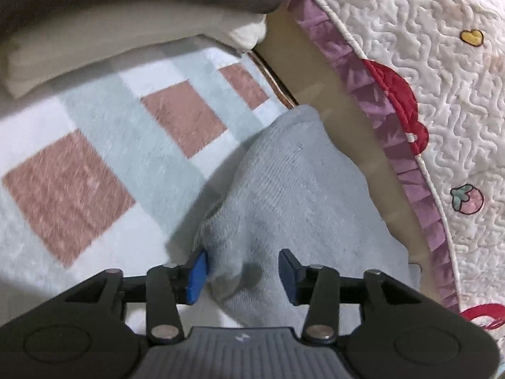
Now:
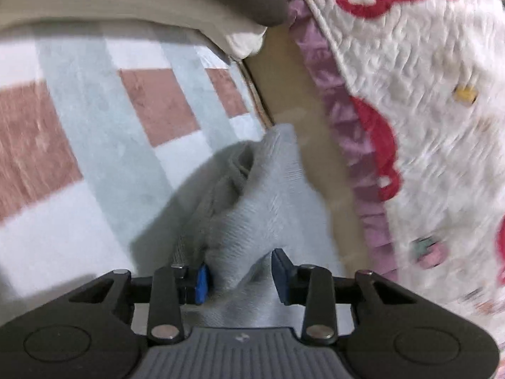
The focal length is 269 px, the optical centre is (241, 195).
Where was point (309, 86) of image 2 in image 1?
[319, 62]
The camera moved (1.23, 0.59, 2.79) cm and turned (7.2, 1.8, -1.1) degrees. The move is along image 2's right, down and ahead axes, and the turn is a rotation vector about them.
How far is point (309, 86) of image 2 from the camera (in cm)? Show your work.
In image 1: (319, 62)
Lens distortion: too large to triangulate
Estimated depth ≈ 35.9 cm
